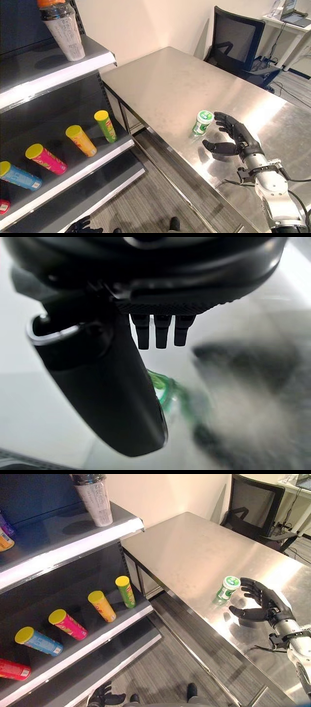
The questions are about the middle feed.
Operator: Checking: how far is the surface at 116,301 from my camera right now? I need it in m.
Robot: around 0.063m
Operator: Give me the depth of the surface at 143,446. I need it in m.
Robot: around 0.102m
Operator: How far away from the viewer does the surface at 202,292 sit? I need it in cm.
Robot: around 6.1cm
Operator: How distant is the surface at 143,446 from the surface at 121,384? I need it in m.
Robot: around 0.054m
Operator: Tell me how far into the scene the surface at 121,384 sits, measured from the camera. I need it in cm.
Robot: around 7.7cm
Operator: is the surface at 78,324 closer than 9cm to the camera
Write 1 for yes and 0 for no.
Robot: 1
